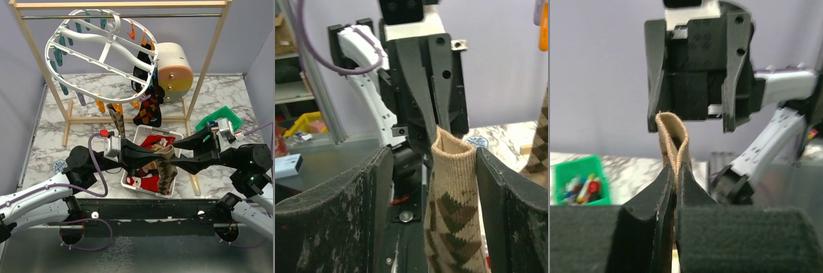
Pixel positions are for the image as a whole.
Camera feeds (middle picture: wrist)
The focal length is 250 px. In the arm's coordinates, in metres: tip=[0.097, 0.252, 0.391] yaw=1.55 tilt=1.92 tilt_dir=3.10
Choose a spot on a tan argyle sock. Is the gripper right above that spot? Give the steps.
Tan argyle sock: pixel (454, 208)
Going straight down, the gripper lands at: (433, 153)
Gap right in the picture ≈ 0.010 m
Gap up in the picture ≈ -0.022 m
Picture right, in the arm's axes = (cos(yaw), sin(yaw)) = (cos(1.55), sin(1.55)) = (0.021, 1.000)
Picture up, in the arm's axes = (-sin(yaw), cos(yaw)) = (-1.000, 0.021)
Move = gap right · picture right + gap up · picture up = 0.010 · (0.021, 1.000) + (-0.022) · (-1.000, 0.021) = (0.022, 0.010) m
Target = tip + move = (0.097, 0.252) + (0.022, 0.010) = (0.119, 0.262) m
Length of the move = √(0.022² + 0.010²) = 0.024 m
Lined up (within 0.02 m)? 0.024 ≥ 0.02, so no
